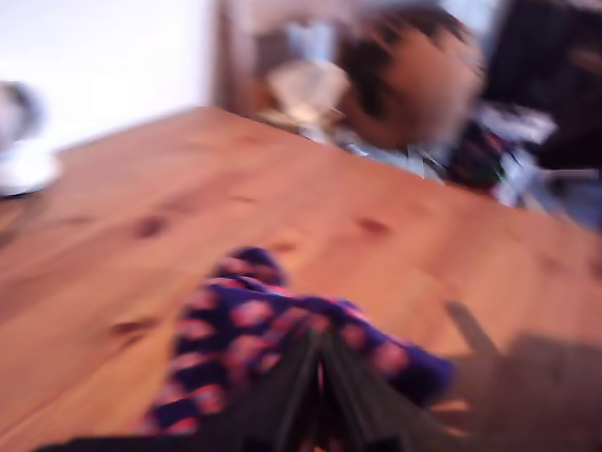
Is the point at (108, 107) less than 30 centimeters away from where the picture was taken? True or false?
false
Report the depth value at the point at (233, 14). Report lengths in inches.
29.5 inches
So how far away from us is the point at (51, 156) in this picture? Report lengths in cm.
59.9 centimeters
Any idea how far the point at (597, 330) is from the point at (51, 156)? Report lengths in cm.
62.4 centimeters
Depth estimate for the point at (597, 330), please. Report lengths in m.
0.416 meters
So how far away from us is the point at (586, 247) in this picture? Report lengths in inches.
20.9 inches
